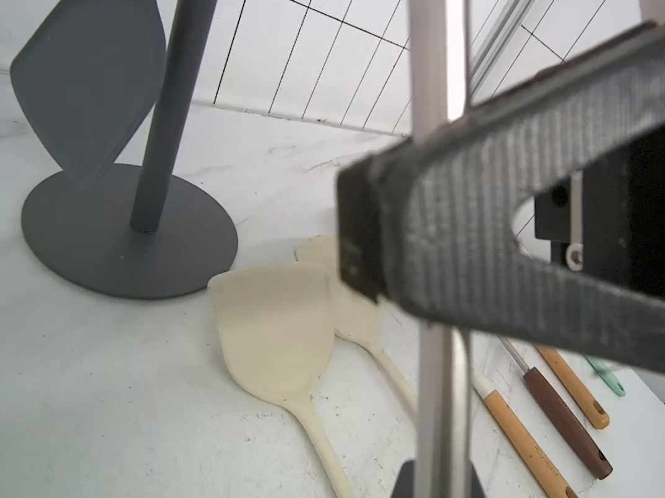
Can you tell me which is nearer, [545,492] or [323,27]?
[545,492]

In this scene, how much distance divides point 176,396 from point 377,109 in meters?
0.565

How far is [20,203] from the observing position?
13.28 inches

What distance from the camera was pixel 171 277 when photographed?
1.113 feet

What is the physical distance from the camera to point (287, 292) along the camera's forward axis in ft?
1.073

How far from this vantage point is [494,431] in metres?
0.367

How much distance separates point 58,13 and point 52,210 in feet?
0.431

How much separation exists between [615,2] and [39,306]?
0.773 m

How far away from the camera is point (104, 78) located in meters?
0.249

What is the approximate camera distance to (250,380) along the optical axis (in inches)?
11.81

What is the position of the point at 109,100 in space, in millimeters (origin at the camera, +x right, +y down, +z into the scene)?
(-113, -74, 249)

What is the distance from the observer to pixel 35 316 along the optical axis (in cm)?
28.9

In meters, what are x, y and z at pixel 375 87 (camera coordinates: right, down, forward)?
(0.078, -0.251, 0.685)

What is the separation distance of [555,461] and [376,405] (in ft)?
0.638

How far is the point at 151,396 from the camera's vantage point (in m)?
0.281

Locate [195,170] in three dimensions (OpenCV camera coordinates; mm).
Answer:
(-126, -72, 440)

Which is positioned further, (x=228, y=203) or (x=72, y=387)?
(x=228, y=203)

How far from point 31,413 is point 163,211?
0.544 feet

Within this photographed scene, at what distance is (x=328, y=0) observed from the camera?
54.6 centimetres

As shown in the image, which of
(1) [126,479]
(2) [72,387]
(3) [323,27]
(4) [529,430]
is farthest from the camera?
(3) [323,27]

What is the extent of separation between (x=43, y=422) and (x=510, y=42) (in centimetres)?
78.9

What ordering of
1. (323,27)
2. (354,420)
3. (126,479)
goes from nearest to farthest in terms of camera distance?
1. (126,479)
2. (354,420)
3. (323,27)

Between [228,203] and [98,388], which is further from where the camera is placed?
[228,203]
